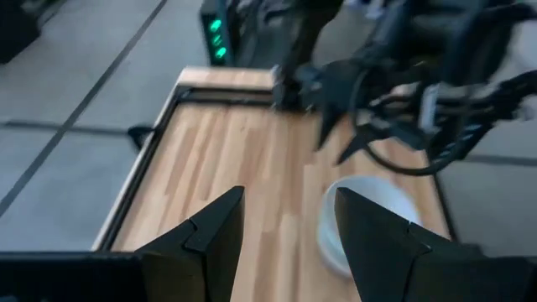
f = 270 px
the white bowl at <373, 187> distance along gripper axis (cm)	33.6
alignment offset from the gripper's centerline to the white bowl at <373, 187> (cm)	right: 17.2 and down: 16.6
